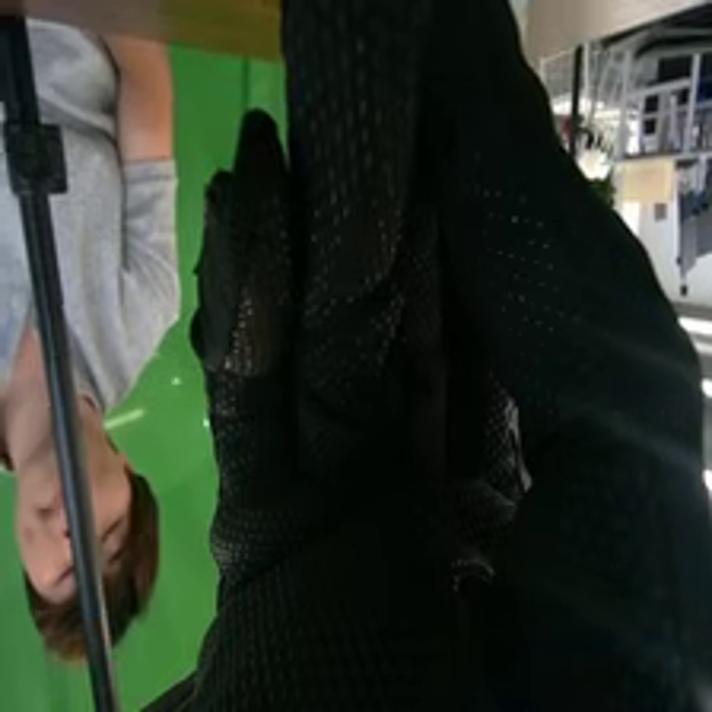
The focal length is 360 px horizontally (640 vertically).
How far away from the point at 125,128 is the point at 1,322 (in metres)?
0.26

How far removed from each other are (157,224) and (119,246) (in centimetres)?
6.7

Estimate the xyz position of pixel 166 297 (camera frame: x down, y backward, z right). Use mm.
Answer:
(-62, -703, -379)

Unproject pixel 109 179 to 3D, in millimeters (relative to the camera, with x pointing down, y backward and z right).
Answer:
(-170, -620, -435)

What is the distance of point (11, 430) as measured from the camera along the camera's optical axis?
585mm

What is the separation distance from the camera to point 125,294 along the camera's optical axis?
2.150ft

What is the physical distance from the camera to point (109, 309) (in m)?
0.64

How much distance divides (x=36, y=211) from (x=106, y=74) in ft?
1.36

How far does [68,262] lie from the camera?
1.928 ft

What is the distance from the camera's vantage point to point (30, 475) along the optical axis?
22.69 inches

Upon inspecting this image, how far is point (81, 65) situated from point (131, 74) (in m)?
0.07

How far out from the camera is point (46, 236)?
11.72 inches

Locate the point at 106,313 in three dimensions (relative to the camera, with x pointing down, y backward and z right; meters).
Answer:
(-0.041, -0.636, -0.451)

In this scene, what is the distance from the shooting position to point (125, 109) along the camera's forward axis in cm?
63.3

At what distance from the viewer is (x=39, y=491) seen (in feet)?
1.89

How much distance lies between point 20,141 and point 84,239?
14.91 inches

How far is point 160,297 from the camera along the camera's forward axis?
69.4 cm
